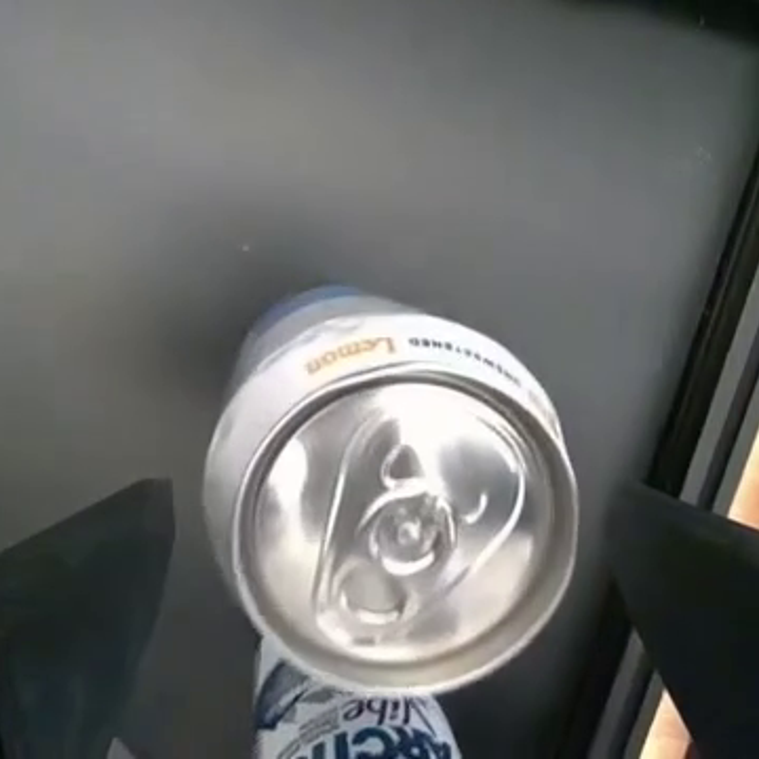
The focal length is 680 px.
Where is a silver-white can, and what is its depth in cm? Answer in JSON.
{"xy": [393, 492], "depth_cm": 10.8}
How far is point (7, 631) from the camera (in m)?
0.061
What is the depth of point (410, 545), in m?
0.109
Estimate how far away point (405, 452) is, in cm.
10.8
